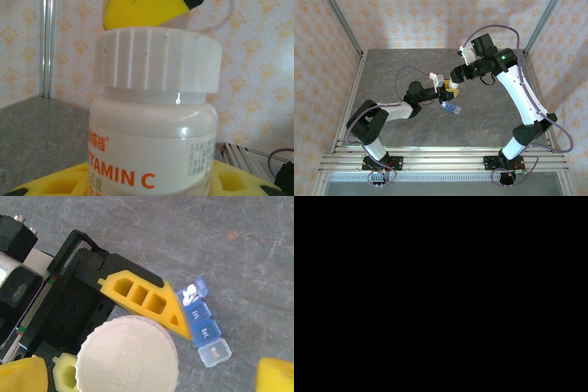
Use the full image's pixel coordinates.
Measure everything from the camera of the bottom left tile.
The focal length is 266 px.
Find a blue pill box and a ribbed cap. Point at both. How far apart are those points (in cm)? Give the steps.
Blue pill box: at (204, 323), depth ~ 37.0 cm
Ribbed cap: at (127, 371), depth ~ 10.2 cm
Difference in the image plane ~ 9.2 cm
Depth difference = 37.0 - 10.2 = 26.8 cm
Total distance = sqrt(difference in the image plane**2 + depth difference**2) = sqrt(9.2**2 + 26.8**2) = 28.3 cm
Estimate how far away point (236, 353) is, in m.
0.373
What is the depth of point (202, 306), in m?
0.376
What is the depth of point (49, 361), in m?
0.151
